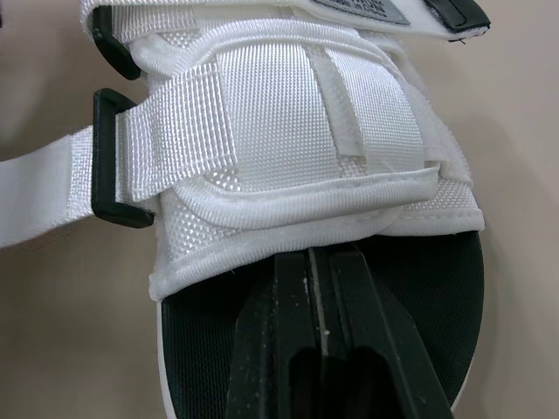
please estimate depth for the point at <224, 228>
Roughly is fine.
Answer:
0.07m.
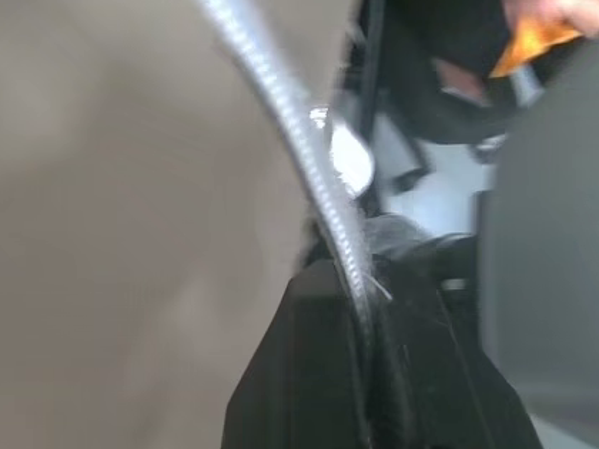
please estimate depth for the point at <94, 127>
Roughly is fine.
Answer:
0.11m.
